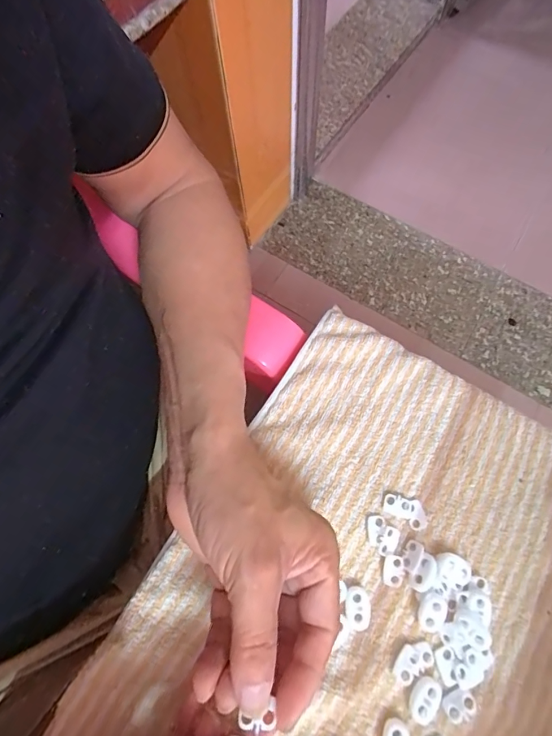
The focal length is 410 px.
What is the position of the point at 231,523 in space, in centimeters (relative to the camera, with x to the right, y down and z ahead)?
(-2.1, 7.5, 21.9)

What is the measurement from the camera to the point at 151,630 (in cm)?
28.1

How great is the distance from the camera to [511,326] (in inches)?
34.00

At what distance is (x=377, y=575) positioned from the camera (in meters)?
0.287

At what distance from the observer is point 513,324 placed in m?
0.864

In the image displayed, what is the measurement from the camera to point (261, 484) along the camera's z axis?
23.3cm

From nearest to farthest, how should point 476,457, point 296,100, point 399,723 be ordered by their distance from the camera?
point 399,723 < point 476,457 < point 296,100

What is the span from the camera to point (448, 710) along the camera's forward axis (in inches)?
10.39

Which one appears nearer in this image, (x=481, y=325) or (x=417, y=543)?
(x=417, y=543)

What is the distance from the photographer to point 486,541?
0.290m

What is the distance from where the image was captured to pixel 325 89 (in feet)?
3.187

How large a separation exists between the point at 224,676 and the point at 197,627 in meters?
0.060

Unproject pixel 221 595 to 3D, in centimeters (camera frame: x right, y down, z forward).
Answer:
(-3.0, 12.8, 26.1)

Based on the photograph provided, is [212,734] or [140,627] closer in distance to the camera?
[212,734]

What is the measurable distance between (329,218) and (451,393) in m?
0.739

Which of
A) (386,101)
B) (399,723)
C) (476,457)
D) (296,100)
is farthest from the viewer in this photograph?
(386,101)

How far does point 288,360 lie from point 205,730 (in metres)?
0.214

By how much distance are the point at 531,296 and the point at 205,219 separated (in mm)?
860

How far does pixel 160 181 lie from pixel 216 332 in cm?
13.1

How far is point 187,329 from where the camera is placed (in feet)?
0.915

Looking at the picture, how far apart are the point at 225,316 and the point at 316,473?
129 millimetres

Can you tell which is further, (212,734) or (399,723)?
(399,723)

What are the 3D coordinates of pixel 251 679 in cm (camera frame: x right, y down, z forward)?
(-1.0, 14.1, 21.4)
